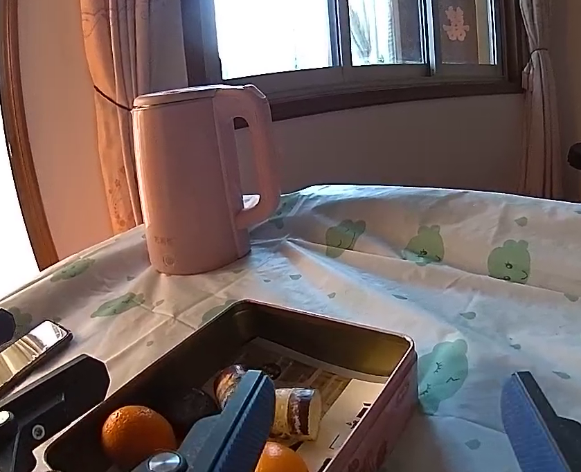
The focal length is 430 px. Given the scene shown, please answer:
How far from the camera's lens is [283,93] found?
1.38 metres

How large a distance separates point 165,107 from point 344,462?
0.40 metres

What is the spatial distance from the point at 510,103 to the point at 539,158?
34.9 centimetres

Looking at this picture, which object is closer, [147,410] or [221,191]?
[147,410]

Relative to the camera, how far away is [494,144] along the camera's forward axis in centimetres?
194.7

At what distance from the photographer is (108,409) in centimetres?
23.1

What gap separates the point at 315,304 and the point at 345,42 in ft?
4.38

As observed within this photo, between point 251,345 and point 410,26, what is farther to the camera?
point 410,26

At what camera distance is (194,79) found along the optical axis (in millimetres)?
1170

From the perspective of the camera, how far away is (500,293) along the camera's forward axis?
34.5 cm

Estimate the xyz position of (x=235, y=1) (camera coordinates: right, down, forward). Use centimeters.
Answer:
(-21.9, -76.9, 124.9)

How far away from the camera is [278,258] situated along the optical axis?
49.5cm

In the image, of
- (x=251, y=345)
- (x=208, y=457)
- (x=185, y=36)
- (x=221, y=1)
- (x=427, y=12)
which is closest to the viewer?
(x=208, y=457)

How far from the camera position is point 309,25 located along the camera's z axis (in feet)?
4.68

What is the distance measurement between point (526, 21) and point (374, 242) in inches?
82.49

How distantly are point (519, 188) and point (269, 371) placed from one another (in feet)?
7.43

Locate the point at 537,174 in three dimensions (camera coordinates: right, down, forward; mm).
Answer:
(1331, -362, 2034)

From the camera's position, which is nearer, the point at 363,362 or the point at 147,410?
the point at 147,410

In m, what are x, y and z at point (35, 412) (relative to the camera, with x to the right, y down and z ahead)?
(-0.086, 0.053, 0.111)

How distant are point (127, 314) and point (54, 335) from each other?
0.288 ft

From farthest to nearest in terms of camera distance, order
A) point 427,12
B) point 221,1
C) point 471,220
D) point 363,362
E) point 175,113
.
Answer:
1. point 427,12
2. point 221,1
3. point 175,113
4. point 471,220
5. point 363,362

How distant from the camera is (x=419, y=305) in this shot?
349 mm

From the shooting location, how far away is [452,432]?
0.22m
